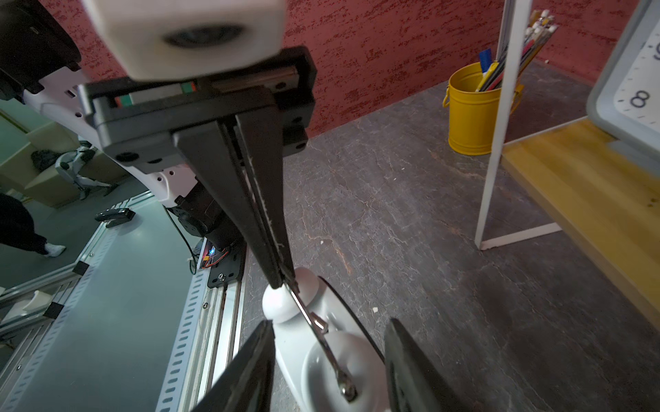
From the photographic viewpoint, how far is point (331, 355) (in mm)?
99

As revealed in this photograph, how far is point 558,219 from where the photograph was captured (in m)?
0.167

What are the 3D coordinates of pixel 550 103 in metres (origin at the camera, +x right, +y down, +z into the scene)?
(0.424, -0.172, 0.436)

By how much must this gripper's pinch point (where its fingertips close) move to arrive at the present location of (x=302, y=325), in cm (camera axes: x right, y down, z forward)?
(-1.3, 1.1, 2.8)

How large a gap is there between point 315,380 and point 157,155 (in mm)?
116

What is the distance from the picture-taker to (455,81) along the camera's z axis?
403mm

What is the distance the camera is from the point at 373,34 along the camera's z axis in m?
0.559

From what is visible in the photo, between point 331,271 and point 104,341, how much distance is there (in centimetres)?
47.0

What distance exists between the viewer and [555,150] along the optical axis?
0.193 meters

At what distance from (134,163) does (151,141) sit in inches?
0.75

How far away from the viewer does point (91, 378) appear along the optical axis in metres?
0.408

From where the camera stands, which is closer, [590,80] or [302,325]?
[302,325]

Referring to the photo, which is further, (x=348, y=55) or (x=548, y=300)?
(x=348, y=55)

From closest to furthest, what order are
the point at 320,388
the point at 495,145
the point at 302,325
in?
1. the point at 320,388
2. the point at 302,325
3. the point at 495,145

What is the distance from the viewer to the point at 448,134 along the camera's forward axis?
0.478 meters

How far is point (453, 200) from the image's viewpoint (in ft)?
1.252

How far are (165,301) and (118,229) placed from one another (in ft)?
1.336

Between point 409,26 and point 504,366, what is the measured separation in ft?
2.101

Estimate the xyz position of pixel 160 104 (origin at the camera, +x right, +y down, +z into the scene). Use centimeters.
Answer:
(-6.8, -3.7, 9.5)

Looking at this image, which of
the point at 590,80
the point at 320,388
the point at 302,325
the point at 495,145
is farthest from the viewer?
the point at 590,80

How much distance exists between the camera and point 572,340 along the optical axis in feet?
0.776

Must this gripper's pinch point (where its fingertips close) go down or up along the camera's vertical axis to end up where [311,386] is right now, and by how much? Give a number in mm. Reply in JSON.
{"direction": "down", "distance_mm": 20}

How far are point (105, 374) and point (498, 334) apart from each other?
2.013ft

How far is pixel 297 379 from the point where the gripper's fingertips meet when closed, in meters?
0.033

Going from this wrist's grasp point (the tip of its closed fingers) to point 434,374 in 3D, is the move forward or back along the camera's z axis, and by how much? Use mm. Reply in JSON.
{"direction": "back", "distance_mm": 30}

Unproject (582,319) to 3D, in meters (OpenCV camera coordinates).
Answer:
(0.271, 0.116, 0.244)

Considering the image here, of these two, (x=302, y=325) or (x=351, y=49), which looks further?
(x=351, y=49)
